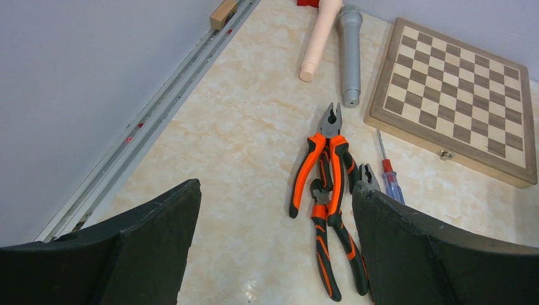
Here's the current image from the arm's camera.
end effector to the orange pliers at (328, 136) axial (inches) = 7.9
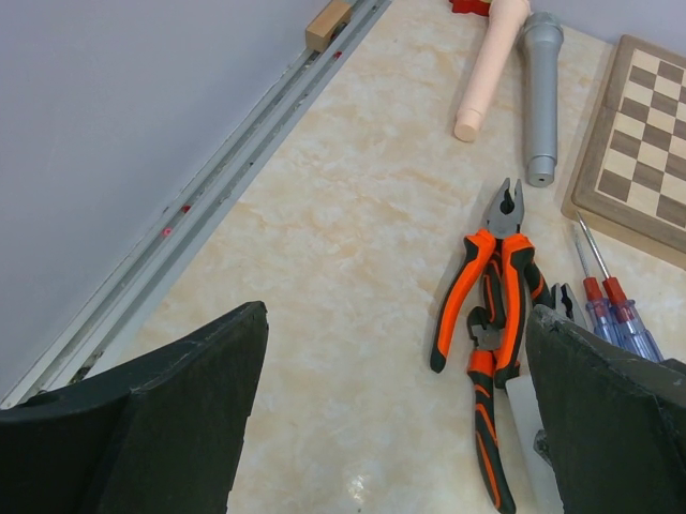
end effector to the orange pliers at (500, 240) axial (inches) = 7.6
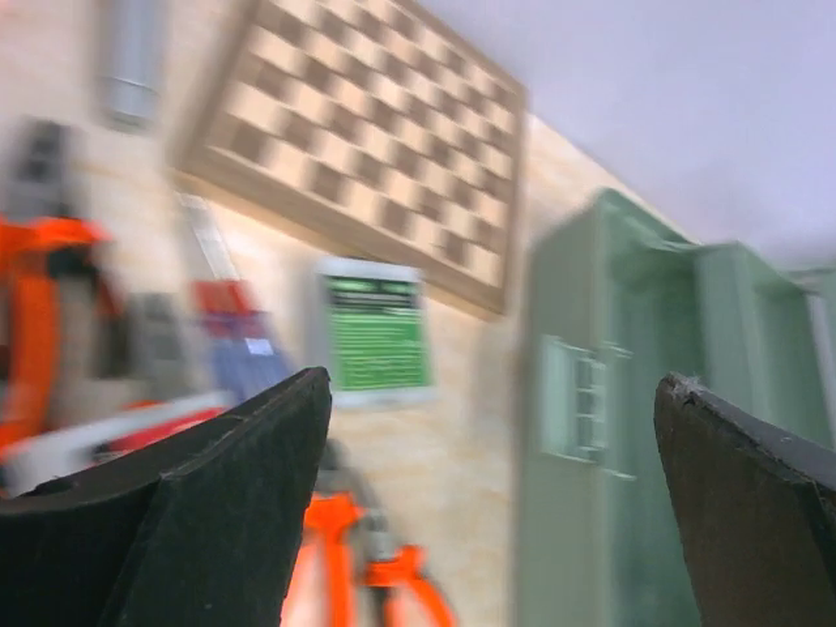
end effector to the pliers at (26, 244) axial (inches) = 5.0
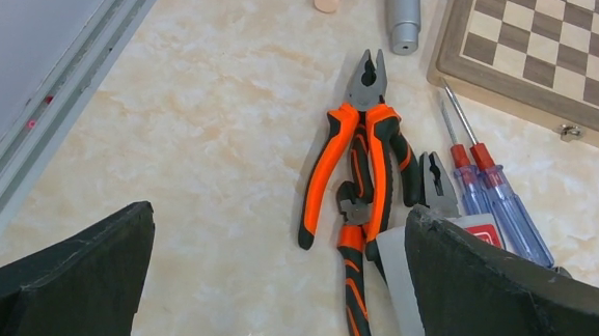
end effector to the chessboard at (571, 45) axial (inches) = 11.8
